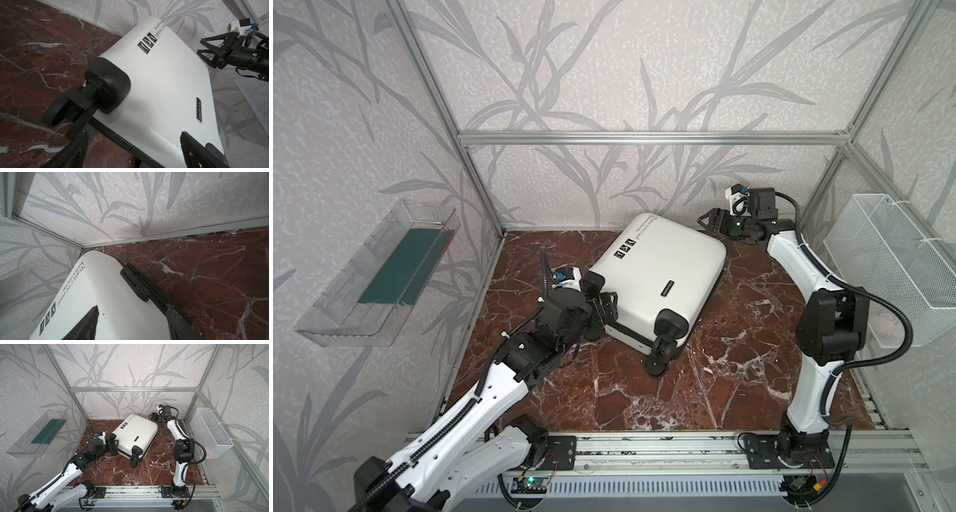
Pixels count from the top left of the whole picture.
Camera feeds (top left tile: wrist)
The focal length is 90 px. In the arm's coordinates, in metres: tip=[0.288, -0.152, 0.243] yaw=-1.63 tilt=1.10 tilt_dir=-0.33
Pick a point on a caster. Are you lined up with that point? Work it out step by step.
Caster: at (58, 110)
Going straight down, the gripper lands at: (94, 144)
Gap right in the picture ≈ -0.076 m
Gap up in the picture ≈ 0.028 m
Picture right, in the arm's axes = (cos(yaw), sin(yaw)) = (cos(-1.63), sin(-1.63)) = (-0.059, -0.998)
Picture up, in the arm's axes = (-sin(yaw), cos(yaw)) = (0.998, -0.059)
Move = gap right × picture right + gap up × picture up = -0.076 × (-0.059, -0.998) + 0.028 × (0.998, -0.059) = (0.032, 0.074) m
Goal = tip + move = (0.288, -0.152) + (0.032, 0.074) = (0.320, -0.078) m
Distance to move = √(0.032² + 0.074²) = 0.081 m
Lined up (within 0.02 m)? 0.081 ≥ 0.02, so no
